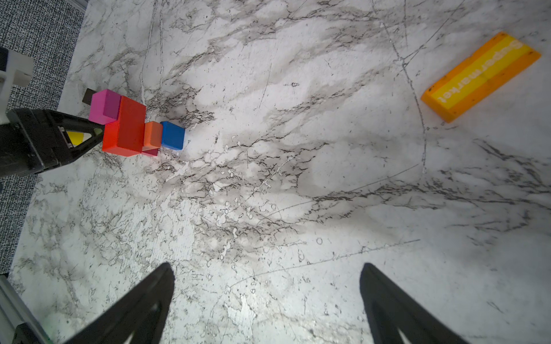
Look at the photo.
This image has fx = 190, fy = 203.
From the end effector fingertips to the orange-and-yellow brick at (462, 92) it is 18 centimetres.
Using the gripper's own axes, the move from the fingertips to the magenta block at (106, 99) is 17 centimetres left, 5 centimetres up and 16 centimetres forward.
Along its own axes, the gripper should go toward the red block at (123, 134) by 16 centimetres left and 2 centimetres up.
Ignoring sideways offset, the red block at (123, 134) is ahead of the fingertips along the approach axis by 15 centimetres.
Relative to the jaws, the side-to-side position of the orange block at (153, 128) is 14 centimetres left.
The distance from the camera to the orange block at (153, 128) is 24 centimetres.
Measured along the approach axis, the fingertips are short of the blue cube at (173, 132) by 19 centimetres.
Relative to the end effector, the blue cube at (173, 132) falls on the left.
